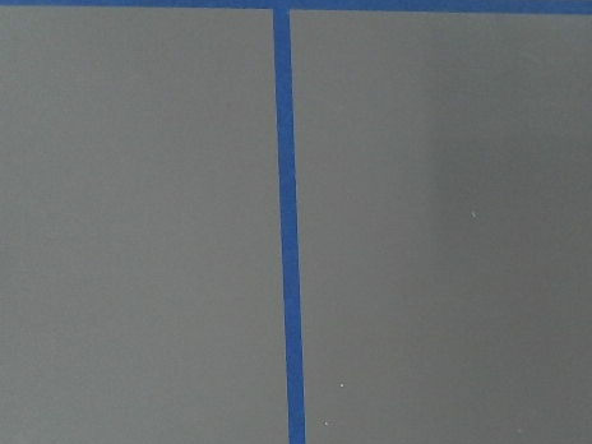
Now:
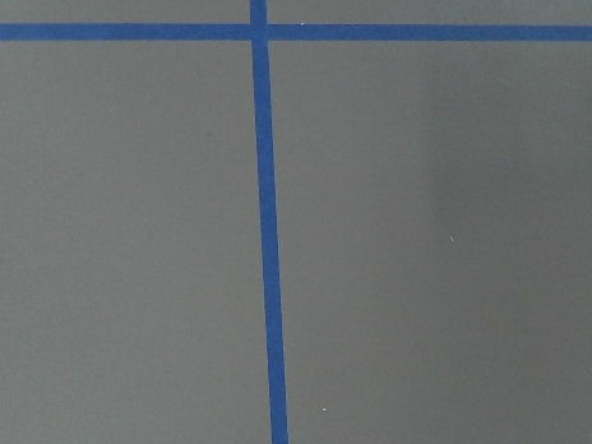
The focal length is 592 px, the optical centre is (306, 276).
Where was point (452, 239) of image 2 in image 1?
[473, 215]
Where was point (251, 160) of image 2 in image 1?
[271, 131]
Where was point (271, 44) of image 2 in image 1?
[292, 13]
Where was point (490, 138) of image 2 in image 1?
[514, 113]
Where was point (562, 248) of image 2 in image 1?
[584, 226]
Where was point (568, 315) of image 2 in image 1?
[589, 295]
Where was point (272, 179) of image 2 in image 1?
[291, 151]
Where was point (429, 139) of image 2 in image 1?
[451, 113]
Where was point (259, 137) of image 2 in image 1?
[279, 108]
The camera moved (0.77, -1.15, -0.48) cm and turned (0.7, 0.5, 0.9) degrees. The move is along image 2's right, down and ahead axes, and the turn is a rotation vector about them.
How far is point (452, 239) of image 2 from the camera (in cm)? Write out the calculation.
Match in image 1: (473, 215)
Lens distortion: small
With the camera's turn undone = (473, 215) rotated by (-0.7, -0.5, -0.9) degrees = (466, 220)
Shift in y = 220 - 239 = -19 px
Pixels from centre = 220 - 276 = -56 px
Depth = (focal length * move down - pixels from centre * move ahead) / shift = (592 * (-1.15) - (-56) * (-0.48)) / (-19) = (-680.8 - 26.88) / (-19) = -707.68 / (-19) = 37.2 cm
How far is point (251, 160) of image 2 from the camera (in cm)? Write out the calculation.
Match in image 1: (271, 131)
Lens distortion: small
With the camera's turn undone = (271, 131) rotated by (-0.7, -0.5, -0.9) degrees = (264, 139)
Shift in y = 139 - 160 = -21 px
Pixels from centre = 139 - 276 = -137 px
Depth = (focal length * move down - pixels from centre * move ahead) / shift = (592 * (-1.15) - (-137) * (-0.48)) / (-21) = (-680.8 - 65.76) / (-21) = -746.56 / (-21) = 35.6 cm
